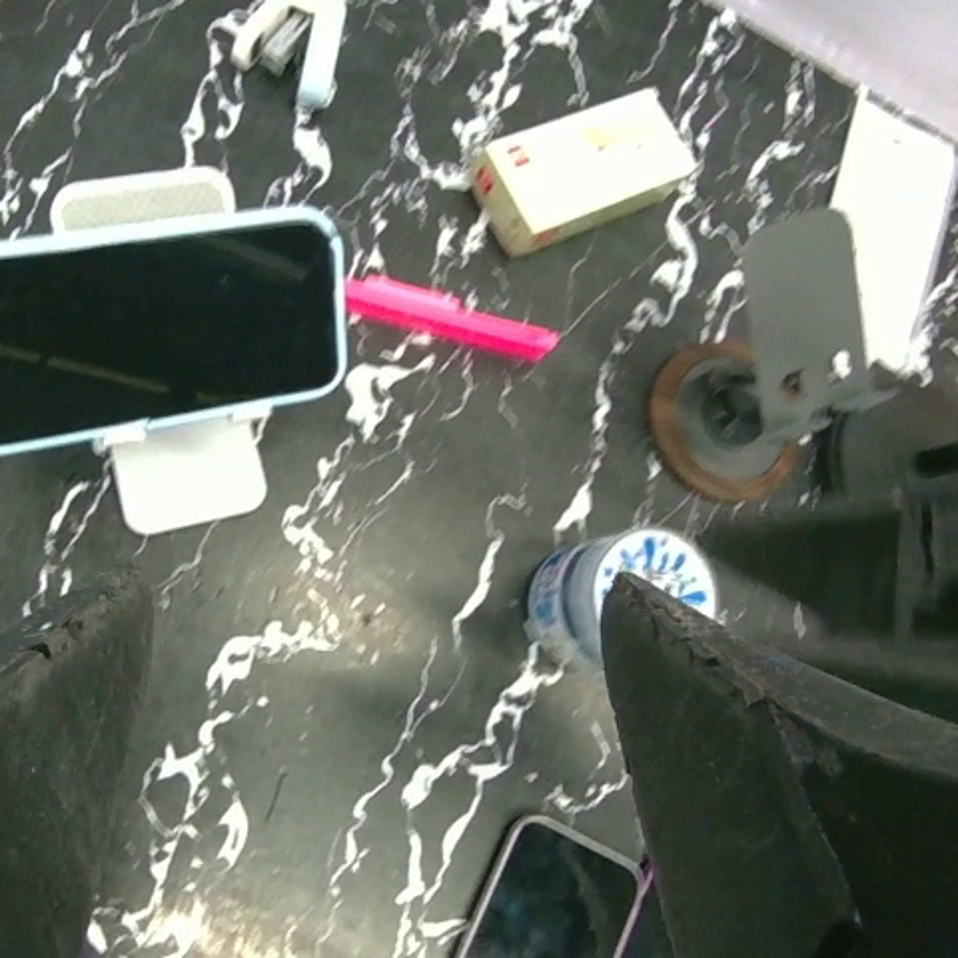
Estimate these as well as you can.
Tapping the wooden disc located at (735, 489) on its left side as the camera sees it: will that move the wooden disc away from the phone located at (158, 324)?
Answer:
yes
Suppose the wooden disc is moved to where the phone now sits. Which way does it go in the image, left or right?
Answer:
left
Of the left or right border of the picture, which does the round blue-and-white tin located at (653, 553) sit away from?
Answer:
left
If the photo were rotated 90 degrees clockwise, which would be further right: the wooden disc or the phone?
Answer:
the phone
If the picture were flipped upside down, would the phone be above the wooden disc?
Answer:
no
